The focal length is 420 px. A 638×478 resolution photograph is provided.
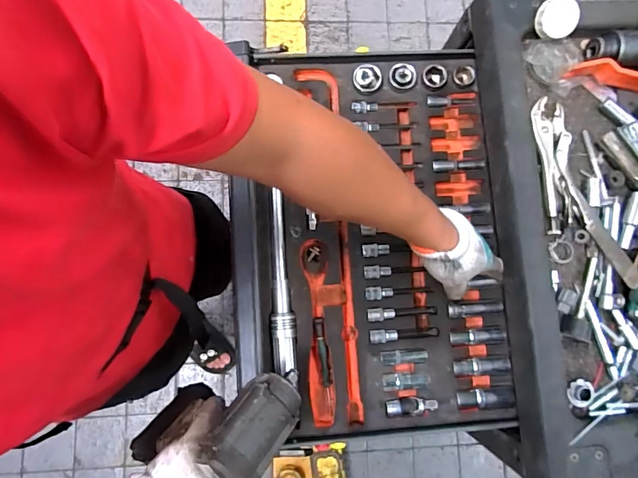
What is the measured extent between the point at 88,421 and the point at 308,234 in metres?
1.168

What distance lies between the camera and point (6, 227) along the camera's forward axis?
210 millimetres

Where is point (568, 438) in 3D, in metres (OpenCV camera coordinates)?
(0.289, 0.231, 0.484)

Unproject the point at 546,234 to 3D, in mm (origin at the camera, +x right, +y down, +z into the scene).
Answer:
(280, -5, 514)

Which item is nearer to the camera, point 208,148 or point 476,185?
point 208,148

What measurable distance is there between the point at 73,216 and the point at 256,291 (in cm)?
31.1

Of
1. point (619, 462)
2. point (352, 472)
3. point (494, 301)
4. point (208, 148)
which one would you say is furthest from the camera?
point (352, 472)

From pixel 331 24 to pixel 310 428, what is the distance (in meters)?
1.468

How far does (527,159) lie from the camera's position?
53.2 cm

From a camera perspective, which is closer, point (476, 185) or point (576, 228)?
point (576, 228)

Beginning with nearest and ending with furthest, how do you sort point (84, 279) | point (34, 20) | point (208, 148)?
point (34, 20) < point (208, 148) < point (84, 279)

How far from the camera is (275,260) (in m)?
0.580

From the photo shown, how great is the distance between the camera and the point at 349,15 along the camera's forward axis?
157.0 cm

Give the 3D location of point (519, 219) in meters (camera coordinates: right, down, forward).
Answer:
(0.248, -0.025, 0.519)

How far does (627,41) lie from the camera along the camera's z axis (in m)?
0.530

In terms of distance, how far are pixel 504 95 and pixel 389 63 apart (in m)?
0.180

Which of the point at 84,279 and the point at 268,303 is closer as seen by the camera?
the point at 84,279

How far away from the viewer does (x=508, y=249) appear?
0.533 metres

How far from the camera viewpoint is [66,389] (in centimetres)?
38.2

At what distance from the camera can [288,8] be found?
1.569m

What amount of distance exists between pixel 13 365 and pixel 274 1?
1.611 metres

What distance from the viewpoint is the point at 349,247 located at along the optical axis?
0.608 metres

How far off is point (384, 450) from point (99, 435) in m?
0.913
